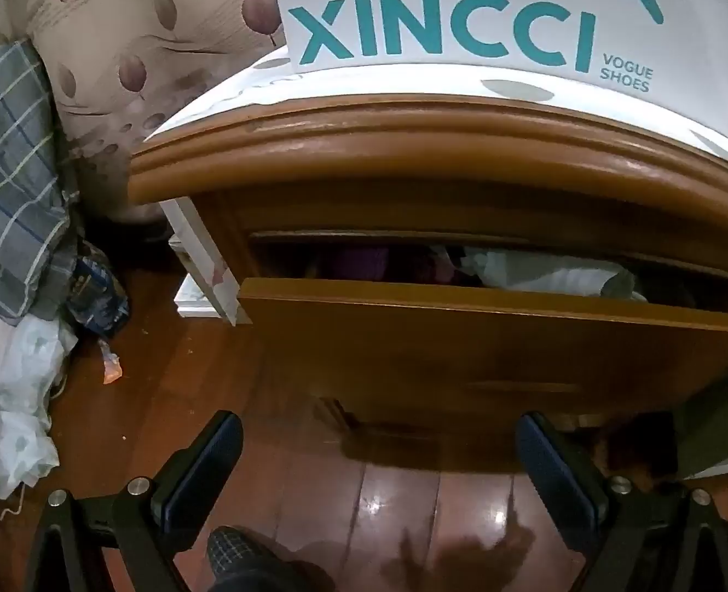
The spot at (x=382, y=542) vs the spot at (x=94, y=325), which is nearer the lens?
spot at (x=382, y=542)
The spot at (x=587, y=229) vs the spot at (x=265, y=427), which is nearer the lens?
spot at (x=587, y=229)
The spot at (x=370, y=293) vs the spot at (x=228, y=336), which is nearer the lens?
spot at (x=370, y=293)
Compute the depth of the spot at (x=262, y=210) in camera coordinates. (in cm)
18.4
